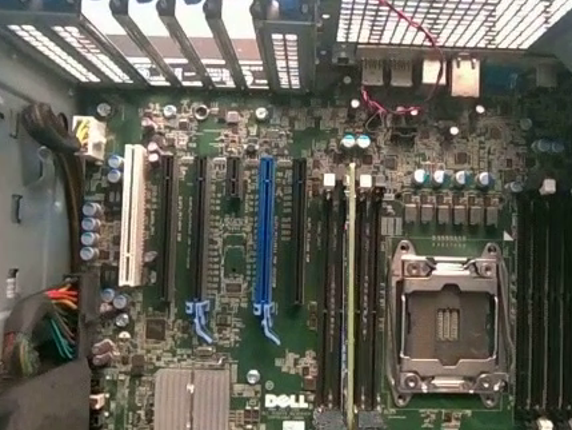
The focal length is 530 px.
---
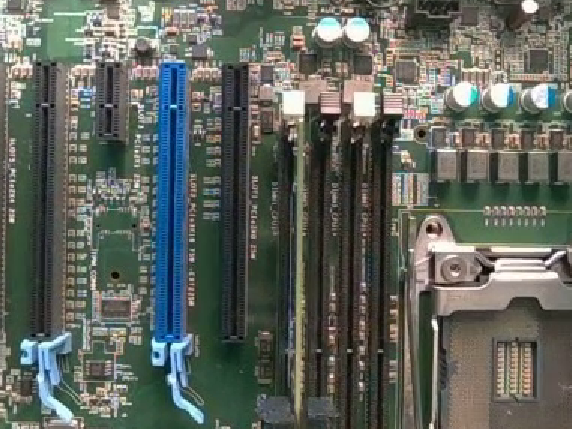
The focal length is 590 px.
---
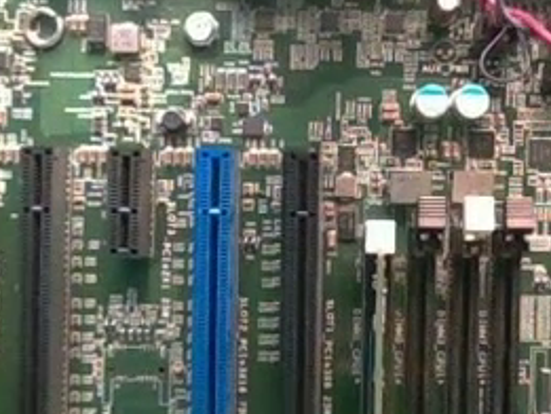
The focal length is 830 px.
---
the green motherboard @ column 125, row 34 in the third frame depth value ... 20.6 centimeters.
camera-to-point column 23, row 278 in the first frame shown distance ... 28.8 centimeters.
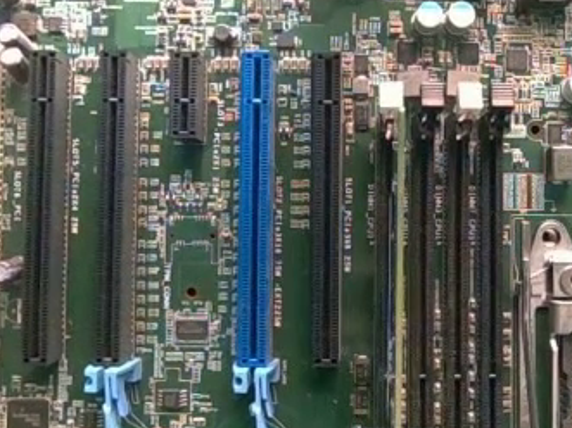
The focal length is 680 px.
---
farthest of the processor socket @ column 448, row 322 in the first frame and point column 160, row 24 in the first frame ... The processor socket @ column 448, row 322 in the first frame.
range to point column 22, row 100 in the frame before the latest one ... 21.0 centimeters.
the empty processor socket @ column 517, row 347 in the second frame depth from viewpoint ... 20.4 centimeters.
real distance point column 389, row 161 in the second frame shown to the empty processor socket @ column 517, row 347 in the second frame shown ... 7.7 centimeters.
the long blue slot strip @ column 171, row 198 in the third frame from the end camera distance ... 19.1 centimeters.
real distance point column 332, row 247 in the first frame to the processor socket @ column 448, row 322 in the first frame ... 8.7 centimeters.
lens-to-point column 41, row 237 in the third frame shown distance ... 20.1 centimeters.
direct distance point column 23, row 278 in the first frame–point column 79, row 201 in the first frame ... 6.7 centimeters.
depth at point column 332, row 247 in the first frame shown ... 33.0 centimeters.
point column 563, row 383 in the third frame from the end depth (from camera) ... 20.5 centimeters.
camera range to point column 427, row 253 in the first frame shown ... 32.9 centimeters.
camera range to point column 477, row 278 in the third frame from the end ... 20.2 centimeters.
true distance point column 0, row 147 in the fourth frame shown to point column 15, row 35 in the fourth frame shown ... 3.4 centimeters.
